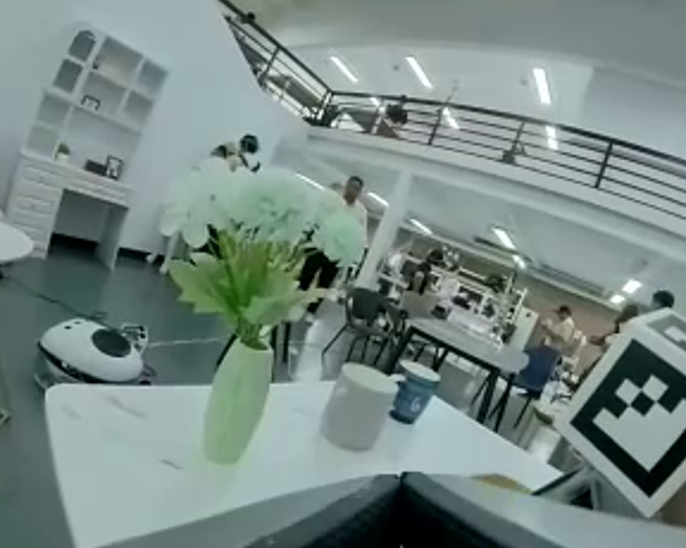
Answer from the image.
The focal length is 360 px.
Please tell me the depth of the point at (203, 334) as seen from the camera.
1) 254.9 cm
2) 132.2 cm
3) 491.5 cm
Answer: 1) 254.9 cm
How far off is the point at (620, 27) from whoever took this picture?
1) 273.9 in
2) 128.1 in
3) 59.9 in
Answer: 2) 128.1 in
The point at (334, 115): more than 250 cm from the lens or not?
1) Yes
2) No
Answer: 1) Yes
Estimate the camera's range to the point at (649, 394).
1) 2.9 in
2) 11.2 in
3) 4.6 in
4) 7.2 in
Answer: 3) 4.6 in
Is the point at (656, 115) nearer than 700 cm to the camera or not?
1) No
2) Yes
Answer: 2) Yes
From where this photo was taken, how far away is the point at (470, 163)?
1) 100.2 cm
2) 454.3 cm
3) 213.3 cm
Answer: 2) 454.3 cm
